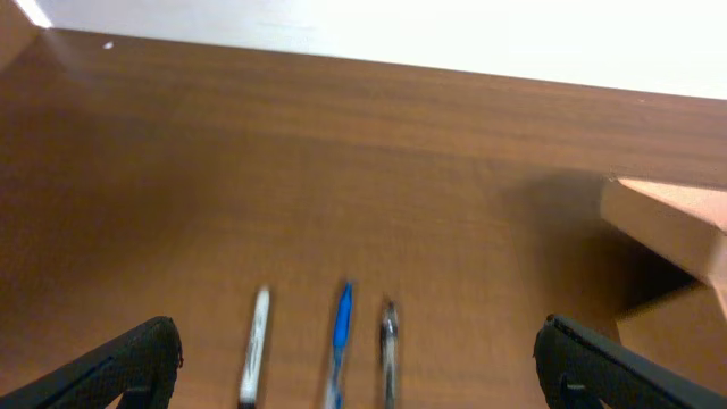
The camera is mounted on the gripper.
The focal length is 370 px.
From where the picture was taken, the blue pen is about 12.2 inches away.
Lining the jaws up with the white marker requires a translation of 3.4 inches to the left and 6.6 inches down.
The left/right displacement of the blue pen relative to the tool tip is 0.6 inches to the left.
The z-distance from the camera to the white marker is 11.5 inches.
